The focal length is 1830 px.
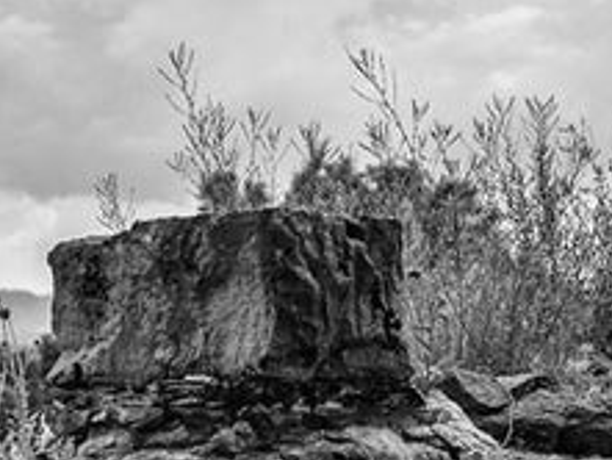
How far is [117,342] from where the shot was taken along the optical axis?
13.7 ft

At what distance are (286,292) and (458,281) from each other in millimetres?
2698

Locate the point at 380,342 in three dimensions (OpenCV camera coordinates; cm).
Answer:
(17, 25, 411)

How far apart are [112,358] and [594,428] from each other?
126 cm

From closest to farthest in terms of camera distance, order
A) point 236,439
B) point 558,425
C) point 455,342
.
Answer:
point 236,439 < point 558,425 < point 455,342

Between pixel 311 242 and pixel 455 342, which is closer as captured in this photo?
pixel 311 242

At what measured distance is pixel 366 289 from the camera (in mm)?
4099

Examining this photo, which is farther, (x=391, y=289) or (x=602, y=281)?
(x=602, y=281)

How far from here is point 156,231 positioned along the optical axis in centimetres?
415

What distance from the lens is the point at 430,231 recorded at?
7.13m

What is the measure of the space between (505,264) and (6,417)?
3964mm

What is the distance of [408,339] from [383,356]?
9cm

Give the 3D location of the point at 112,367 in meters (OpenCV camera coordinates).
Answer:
(-0.44, 0.31, 4.18)

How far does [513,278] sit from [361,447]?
265cm

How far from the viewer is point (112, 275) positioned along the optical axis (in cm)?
424

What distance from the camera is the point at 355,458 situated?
3.96m

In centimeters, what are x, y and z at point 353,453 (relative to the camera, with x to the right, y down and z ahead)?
(10, 48, 396)

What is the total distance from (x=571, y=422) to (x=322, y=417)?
874 mm

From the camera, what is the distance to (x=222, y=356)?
4.01 metres

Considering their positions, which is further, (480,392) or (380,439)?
(480,392)

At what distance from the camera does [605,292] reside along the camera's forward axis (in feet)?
23.0

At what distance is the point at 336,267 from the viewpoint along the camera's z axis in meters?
4.05

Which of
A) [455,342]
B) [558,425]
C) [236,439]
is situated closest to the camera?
[236,439]
